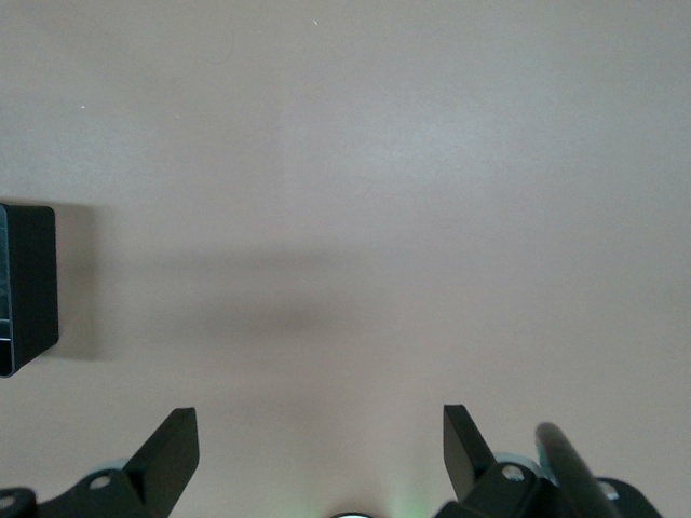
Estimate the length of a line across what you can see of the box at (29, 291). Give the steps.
Actual size ≈ 22.3 cm
Edge pixels: (29, 205), (29, 360)
Size in pixels = 360 - 205 = 155 px
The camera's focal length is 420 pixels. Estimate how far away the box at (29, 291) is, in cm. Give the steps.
Distance = focal length × actual size / size in pixels = 420 × 22.3 / 155 = 60.4 cm
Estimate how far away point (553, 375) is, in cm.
66.5
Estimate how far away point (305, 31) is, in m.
0.58
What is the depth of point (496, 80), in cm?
59.1
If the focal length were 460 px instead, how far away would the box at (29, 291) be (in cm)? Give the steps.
Distance = focal length × actual size / size in pixels = 460 × 22.3 / 155 = 66.2 cm
